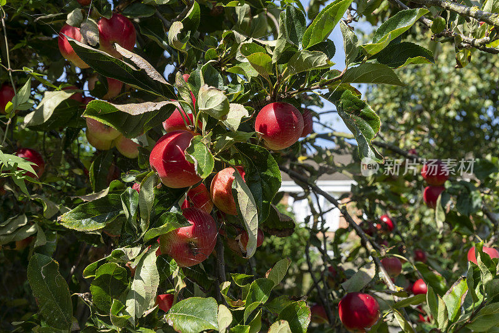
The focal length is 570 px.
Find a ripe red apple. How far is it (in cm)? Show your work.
Pixel: (192, 239)
Opposite edges: (176, 262), (208, 214)
Apparent size = √((208 - 176)² + (262 - 214)²) = 58 px
Real size ≈ 6.8 cm
Depth = focal length · real size / apparent size = 570 · 6.8 / 58 = 66.8 cm
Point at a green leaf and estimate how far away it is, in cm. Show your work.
Pixel: (125, 70)
Opposite edges: (68, 40), (174, 94)
Apparent size = √((174 - 68)² + (94 - 40)²) = 119 px
Real size ≈ 13.6 cm
Depth = focal length · real size / apparent size = 570 · 13.6 / 119 = 65.1 cm
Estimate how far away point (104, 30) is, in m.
0.824
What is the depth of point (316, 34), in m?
0.652
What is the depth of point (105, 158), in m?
0.896
